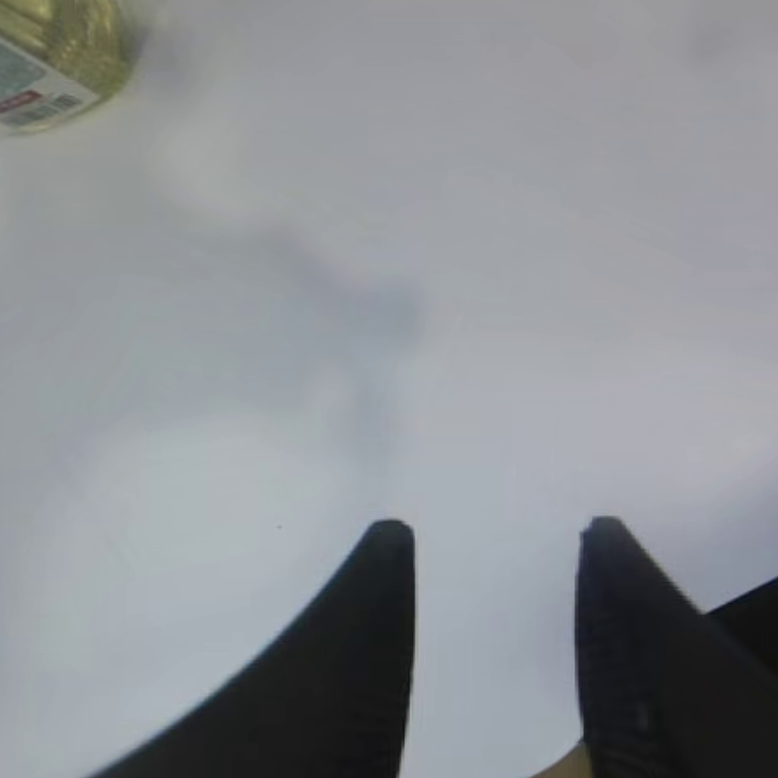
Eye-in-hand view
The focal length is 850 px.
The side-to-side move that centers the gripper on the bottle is 13.6 cm to the left.
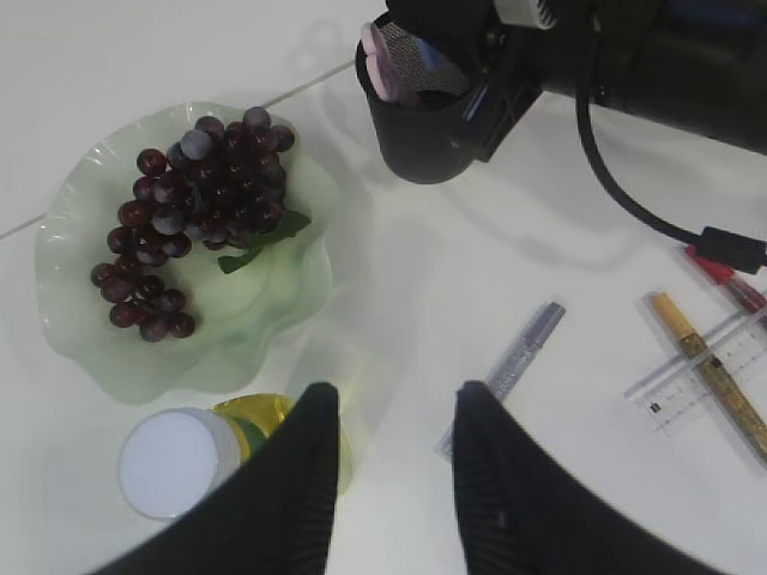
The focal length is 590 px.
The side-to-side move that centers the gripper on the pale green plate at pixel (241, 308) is 11.2 cm to the left.
